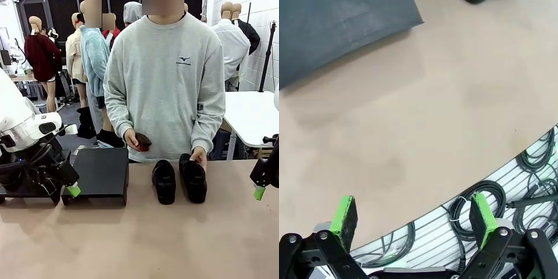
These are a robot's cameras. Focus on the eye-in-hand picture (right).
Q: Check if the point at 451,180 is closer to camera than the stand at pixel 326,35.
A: No.
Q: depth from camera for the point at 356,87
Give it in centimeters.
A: Approx. 29.9 centimeters.
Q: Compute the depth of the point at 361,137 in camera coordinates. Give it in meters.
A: Approx. 0.312 meters.
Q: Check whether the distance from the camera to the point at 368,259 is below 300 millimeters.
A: No.
